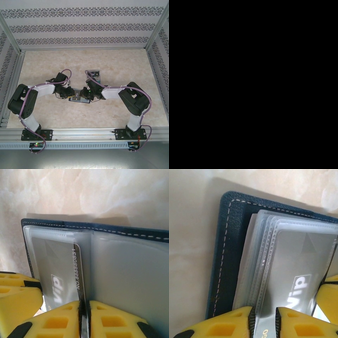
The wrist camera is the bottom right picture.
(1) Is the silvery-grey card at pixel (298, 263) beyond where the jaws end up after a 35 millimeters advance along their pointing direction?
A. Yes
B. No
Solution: B.
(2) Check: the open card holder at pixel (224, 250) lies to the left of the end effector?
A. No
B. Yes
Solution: B.
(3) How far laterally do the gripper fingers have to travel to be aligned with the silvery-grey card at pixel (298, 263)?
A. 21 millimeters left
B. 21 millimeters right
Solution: B.
